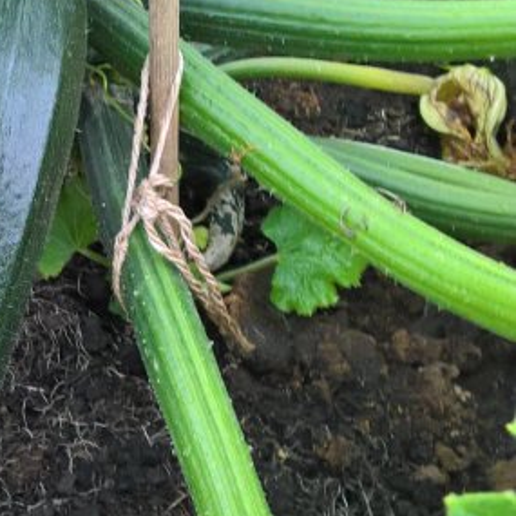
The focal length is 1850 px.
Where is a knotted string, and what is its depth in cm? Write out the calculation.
Location: (167, 219)
Opposite edges: (145, 60), (243, 350)
Size in pixels = √((243 - 145)² + (350 - 60)²) = 306 px
Real size ≈ 9.8 cm
Depth = focal length × real size / size in pixels = 1850 × 9.8 / 306 = 59.2 cm
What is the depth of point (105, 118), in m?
0.665
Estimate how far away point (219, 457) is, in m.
0.546
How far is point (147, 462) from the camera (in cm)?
70.3
